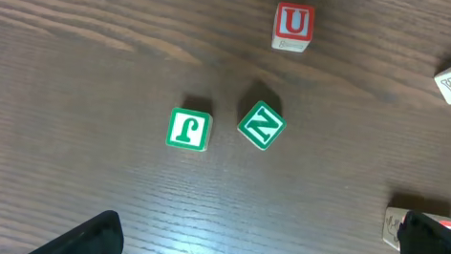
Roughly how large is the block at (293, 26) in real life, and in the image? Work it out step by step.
Physical size ≈ 3.7 cm
Edges: (290, 50), (296, 4)
Apparent size = √((296 − 290)² + (50 − 4)²) = 46 px
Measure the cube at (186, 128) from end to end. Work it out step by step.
Physical size ≈ 3.1 cm
Edges: (169, 125), (208, 133)
Apparent size = √((208 − 169)² + (133 − 125)²) = 40 px
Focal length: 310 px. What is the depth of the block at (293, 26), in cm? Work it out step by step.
Depth = focal length × physical size ÷ apparent size = 310 × 3.7 ÷ 46 = 24.9 cm
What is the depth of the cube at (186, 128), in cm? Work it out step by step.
Depth = focal length × physical size ÷ apparent size = 310 × 3.1 ÷ 40 = 24.0 cm
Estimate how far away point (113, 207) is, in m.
0.264
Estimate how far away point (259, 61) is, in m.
0.281
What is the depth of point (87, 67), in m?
0.272
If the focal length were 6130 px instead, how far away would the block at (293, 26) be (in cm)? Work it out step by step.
Depth = focal length × physical size ÷ apparent size = 6130 × 3.7 ÷ 46 = 493.1 cm
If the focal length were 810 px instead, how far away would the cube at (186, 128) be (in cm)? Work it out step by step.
Depth = focal length × physical size ÷ apparent size = 810 × 3.1 ÷ 40 = 62.8 cm
